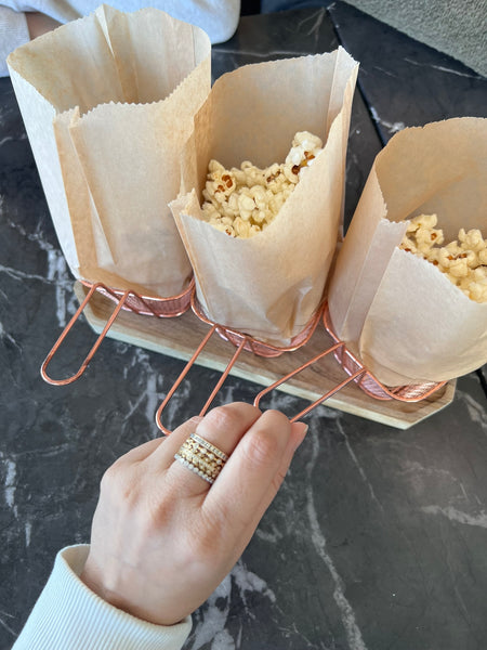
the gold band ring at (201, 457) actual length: 2 cm
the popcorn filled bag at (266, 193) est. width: 9 cm
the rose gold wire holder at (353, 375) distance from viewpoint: 48 cm
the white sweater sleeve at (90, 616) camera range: 39 cm
